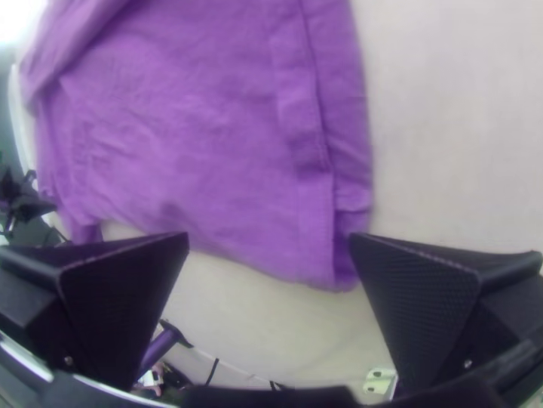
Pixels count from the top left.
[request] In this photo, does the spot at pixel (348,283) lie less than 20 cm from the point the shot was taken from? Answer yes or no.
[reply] Yes.
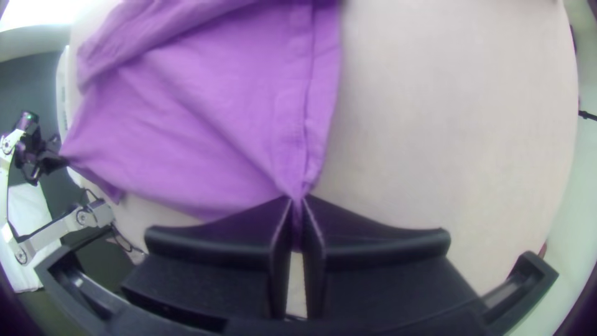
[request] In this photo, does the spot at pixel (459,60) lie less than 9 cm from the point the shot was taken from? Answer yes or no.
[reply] No.
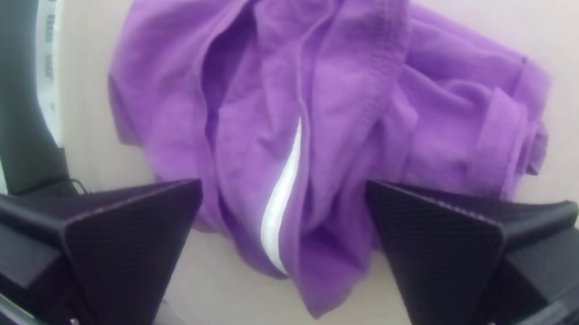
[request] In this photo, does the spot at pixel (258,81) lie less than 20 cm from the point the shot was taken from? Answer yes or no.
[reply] Yes.
